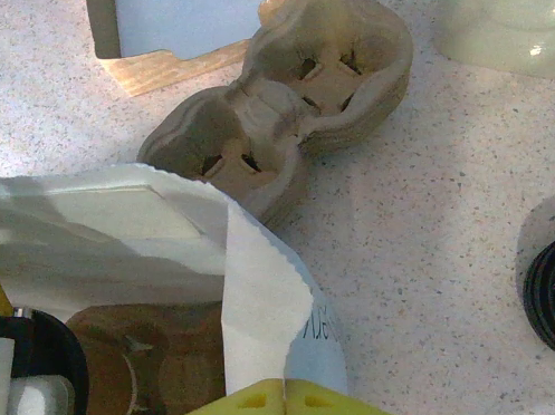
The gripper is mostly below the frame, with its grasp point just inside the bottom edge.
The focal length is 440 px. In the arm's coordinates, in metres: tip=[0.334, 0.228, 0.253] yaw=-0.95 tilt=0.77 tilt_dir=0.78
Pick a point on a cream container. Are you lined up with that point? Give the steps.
Cream container: at (529, 12)
Spot straight below the gripper: (338, 382)
Gap right in the picture ≈ 0.145 m
Gap up in the picture ≈ 0.237 m
Picture right, in the arm's axes = (cos(yaw), sin(yaw)) = (cos(-0.95), sin(-0.95)) = (0.582, -0.813)
Picture up, in the arm's axes = (-sin(yaw), cos(yaw)) = (0.813, 0.582)
Move = gap right * picture right + gap up * picture up = 0.145 * (0.582, -0.813) + 0.237 * (0.813, 0.582) = (0.277, 0.020) m
Goal = tip + move = (0.334, 0.228) + (0.277, 0.020) = (0.611, 0.248) m
Length of the move = sqrt(0.277^2 + 0.020^2) = 0.278 m
Lined up (within 0.02 m)? 0.278 >= 0.02, so no
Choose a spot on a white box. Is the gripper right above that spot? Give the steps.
White box: at (178, 12)
Spot straight below the gripper: (338, 382)
Gap right in the picture ≈ -0.138 m
Gap up in the picture ≈ 0.348 m
Picture right, in the arm's axes = (cos(yaw), sin(yaw)) = (cos(-0.95), sin(-0.95)) = (0.582, -0.813)
Picture up, in the arm's axes = (-sin(yaw), cos(yaw)) = (0.813, 0.582)
Move = gap right * picture right + gap up * picture up = -0.138 * (0.582, -0.813) + 0.348 * (0.813, 0.582) = (0.203, 0.315) m
Goal = tip + move = (0.334, 0.228) + (0.203, 0.315) = (0.537, 0.543) m
Length of the move = sqrt(0.203^2 + 0.315^2) = 0.375 m
Lined up (within 0.02 m)? 0.375 >= 0.02, so no
